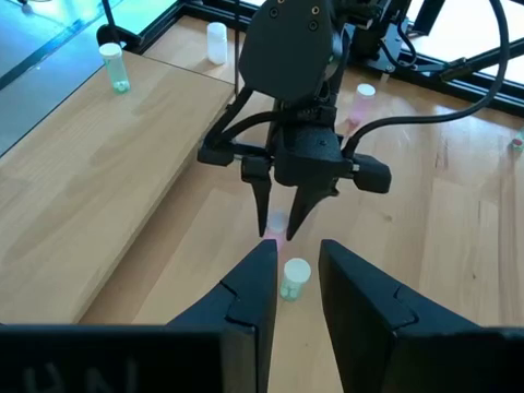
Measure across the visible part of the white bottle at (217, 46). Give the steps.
Real span ≈ 6.7 cm
Opposite edges: (217, 22), (217, 63)
Span in pixels = 63 - 22 = 41 px
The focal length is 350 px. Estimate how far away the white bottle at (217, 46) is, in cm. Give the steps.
Depth = focal length × real span / span in pixels = 350 × 6.7 / 41 = 57.2 cm
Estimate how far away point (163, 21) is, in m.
0.666
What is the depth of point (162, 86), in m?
0.511
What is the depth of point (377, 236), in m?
0.454
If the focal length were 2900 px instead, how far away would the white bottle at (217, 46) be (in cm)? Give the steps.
Depth = focal length × real span / span in pixels = 2900 × 6.7 / 41 = 473.9 cm
